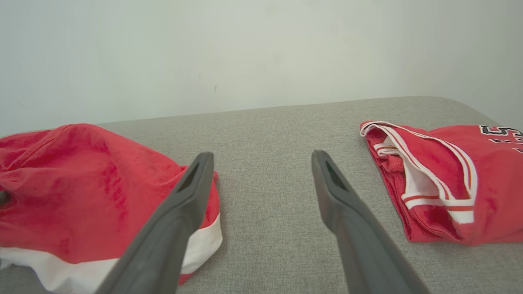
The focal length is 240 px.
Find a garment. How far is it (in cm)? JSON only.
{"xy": [75, 178], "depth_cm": 22.7}
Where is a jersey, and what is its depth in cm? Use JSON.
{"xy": [477, 183], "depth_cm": 20.1}
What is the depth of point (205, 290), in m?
0.185
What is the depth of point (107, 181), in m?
0.231
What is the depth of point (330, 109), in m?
0.434
